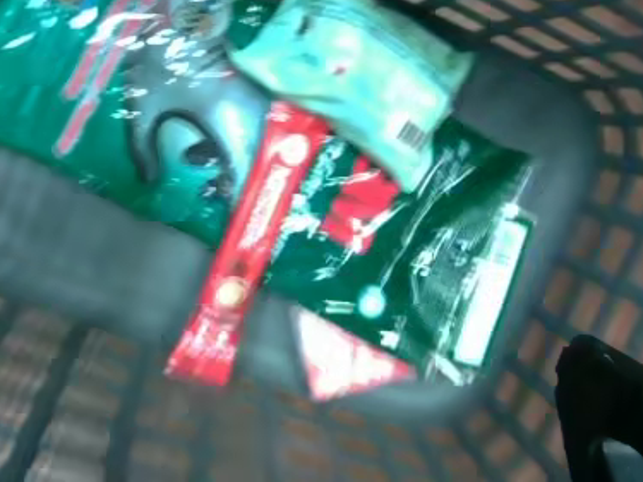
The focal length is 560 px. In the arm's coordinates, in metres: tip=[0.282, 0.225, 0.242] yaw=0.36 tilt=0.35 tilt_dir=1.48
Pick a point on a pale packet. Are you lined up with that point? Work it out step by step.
Pale packet: pixel (348, 45)
Spot straight below the gripper: (211, 181)
Error right in the image ≈ 0.070 m
Error up in the image ≈ 0.072 m
Image right, in the arm's axes = (cos(yaw), sin(yaw)) = (cos(0.36), sin(0.36)) = (0.936, 0.352)
Image up, in the arm's axes = (-sin(yaw), cos(yaw)) = (-0.352, 0.936)
Move = error right × image right + error up × image up = 0.070 × (0.936, 0.352) + 0.072 × (-0.352, 0.936) = (0.040, 0.092) m
New position = tip + move = (0.282, 0.225) + (0.040, 0.092) = (0.322, 0.317) m
Distance to move = √(0.040² + 0.092²) = 0.100 m
Lined up (within 0.02 m)? 0.100 ≥ 0.02, so no
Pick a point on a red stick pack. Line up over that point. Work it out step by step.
Red stick pack: pixel (254, 234)
Spot straight below the gripper: (211, 181)
Error right in the image ≈ 0.023 m
Error up in the image ≈ -0.028 m
Image right, in the arm's axes = (cos(yaw), sin(yaw)) = (cos(0.36), sin(0.36)) = (0.936, 0.352)
Image up, in the arm's axes = (-sin(yaw), cos(yaw)) = (-0.352, 0.936)
Move = error right × image right + error up × image up = 0.023 × (0.936, 0.352) + (-0.028) × (-0.352, 0.936) = (0.031, -0.018) m
New position = tip + move = (0.282, 0.225) + (0.031, -0.018) = (0.313, 0.207) m
Distance to move = √(0.031² + (-0.018)²) = 0.036 m
Lined up before moving (within 0.02 m)? 0.036 ≥ 0.02, so no
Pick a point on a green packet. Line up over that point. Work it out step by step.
Green packet: pixel (91, 55)
Spot straight below the gripper: (211, 181)
Error right in the image ≈ -0.060 m
Error up in the image ≈ 0.065 m
Image right, in the arm's axes = (cos(yaw), sin(yaw)) = (cos(0.36), sin(0.36)) = (0.936, 0.352)
Image up, in the arm's axes = (-sin(yaw), cos(yaw)) = (-0.352, 0.936)
Move = error right × image right + error up × image up = -0.060 × (0.936, 0.352) + 0.065 × (-0.352, 0.936) = (-0.079, 0.040) m
New position = tip + move = (0.282, 0.225) + (-0.079, 0.040) = (0.203, 0.265) m
Distance to move = √((-0.079)² + 0.040²) = 0.089 m
Lined up before moving (within 0.02 m)? 0.089 ≥ 0.02, so no
